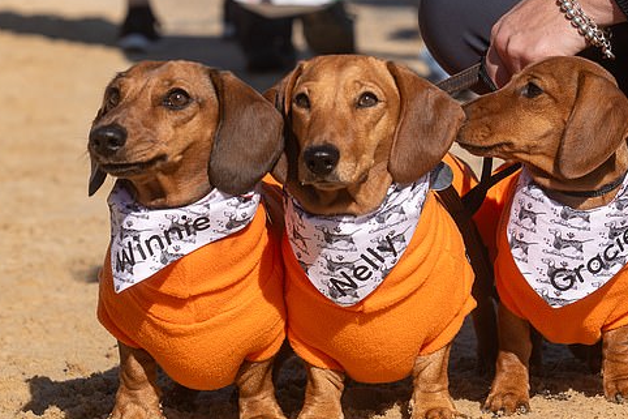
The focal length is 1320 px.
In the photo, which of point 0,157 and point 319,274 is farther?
point 0,157

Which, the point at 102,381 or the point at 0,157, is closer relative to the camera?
the point at 102,381

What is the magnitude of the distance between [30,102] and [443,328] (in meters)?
6.17

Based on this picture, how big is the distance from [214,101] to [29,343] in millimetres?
1411

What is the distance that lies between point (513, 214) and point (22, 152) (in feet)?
15.9

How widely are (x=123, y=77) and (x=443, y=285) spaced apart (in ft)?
3.62

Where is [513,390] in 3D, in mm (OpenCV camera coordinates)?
(584, 529, 3829)

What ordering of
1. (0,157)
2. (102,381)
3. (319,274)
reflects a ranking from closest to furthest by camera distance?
(319,274)
(102,381)
(0,157)

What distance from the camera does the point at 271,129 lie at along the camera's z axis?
368 cm

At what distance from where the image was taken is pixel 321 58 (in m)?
3.80

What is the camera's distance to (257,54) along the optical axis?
975 centimetres

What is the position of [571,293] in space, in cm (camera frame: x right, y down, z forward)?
(74, 24, 376)

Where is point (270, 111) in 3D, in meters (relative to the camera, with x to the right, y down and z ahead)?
(-0.12, -0.27, 3.71)

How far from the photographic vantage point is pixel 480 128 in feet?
12.4

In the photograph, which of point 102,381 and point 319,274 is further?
point 102,381

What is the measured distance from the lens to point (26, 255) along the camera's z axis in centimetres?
589

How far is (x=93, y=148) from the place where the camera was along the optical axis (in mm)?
3564

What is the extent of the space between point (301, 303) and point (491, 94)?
32.4 inches

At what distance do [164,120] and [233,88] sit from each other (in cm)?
22

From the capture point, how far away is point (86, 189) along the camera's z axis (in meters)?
7.14

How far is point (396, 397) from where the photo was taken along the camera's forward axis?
4.10m

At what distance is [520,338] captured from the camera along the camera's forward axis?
3915mm

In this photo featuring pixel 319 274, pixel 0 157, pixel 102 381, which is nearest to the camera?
pixel 319 274
